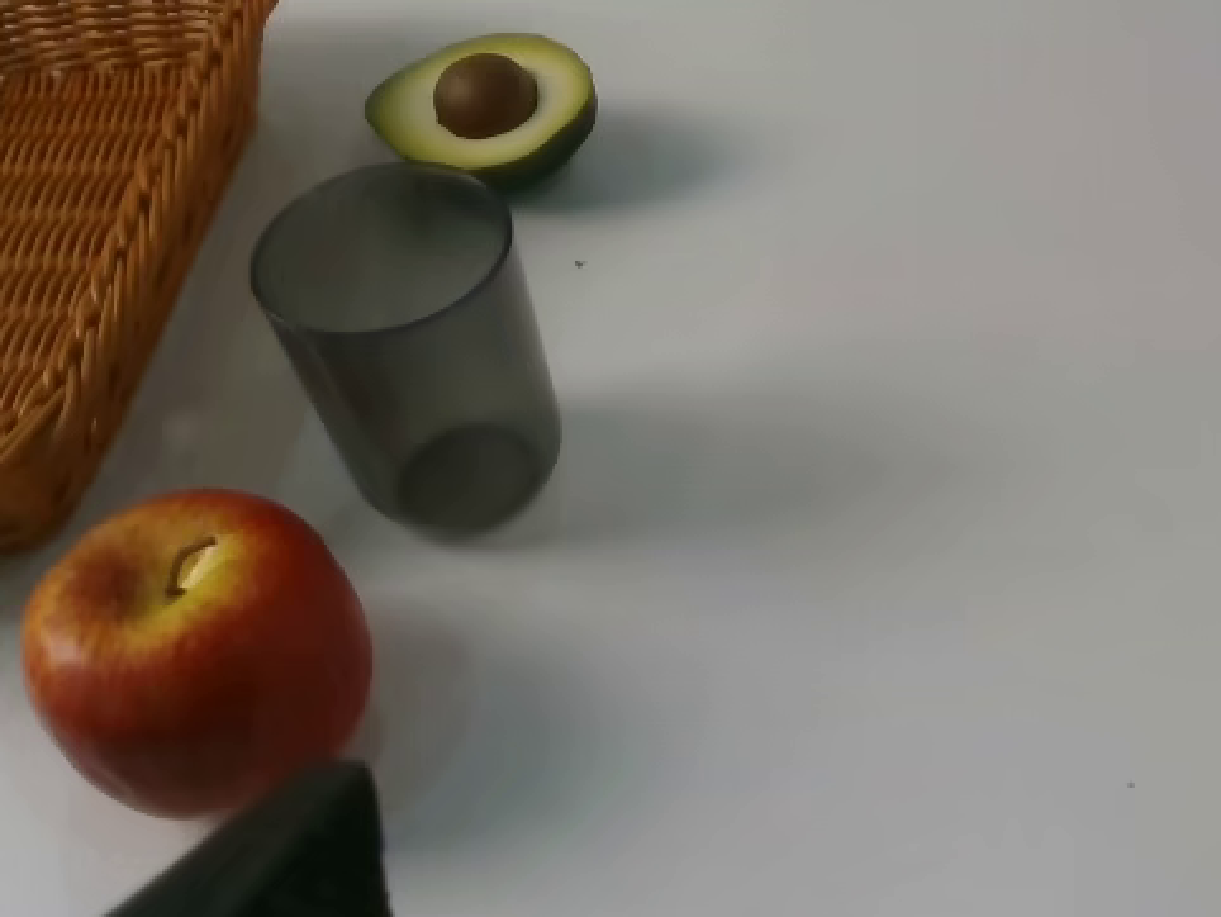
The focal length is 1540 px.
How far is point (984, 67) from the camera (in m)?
0.621
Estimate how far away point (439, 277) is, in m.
0.417
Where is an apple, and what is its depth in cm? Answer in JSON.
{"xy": [193, 637], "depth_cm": 36.2}
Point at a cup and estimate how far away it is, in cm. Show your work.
Position in the image: (391, 290)
Endpoints: (340, 176), (518, 509)
Size in the image = √((518 - 340)² + (509 - 176)²) = 378 px
Real size ≈ 11.1 cm
Distance from the camera = focal length × real size / size in the image = 1540 × 11.1 / 378 = 45.2 cm
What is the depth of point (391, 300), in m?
0.413
